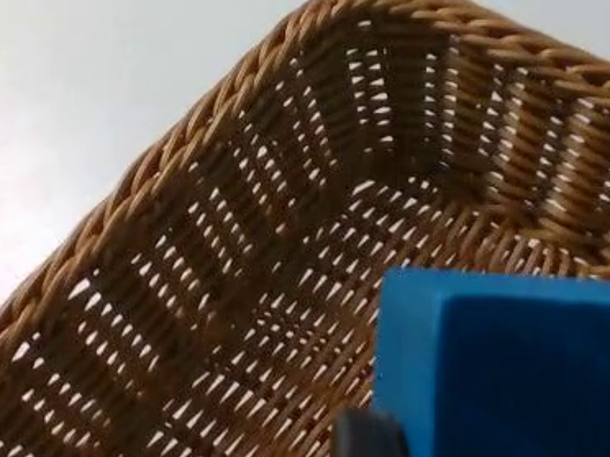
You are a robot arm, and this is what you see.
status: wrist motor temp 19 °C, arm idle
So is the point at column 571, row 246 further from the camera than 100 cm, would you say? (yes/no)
no
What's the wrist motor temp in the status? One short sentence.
The wrist motor temp is 19 °C.
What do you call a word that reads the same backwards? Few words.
A palindrome
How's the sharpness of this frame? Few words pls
Slightly soft, a bit blurry
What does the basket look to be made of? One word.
Wicker
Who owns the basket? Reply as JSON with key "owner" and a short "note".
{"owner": null, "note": "can't tell from the photo"}
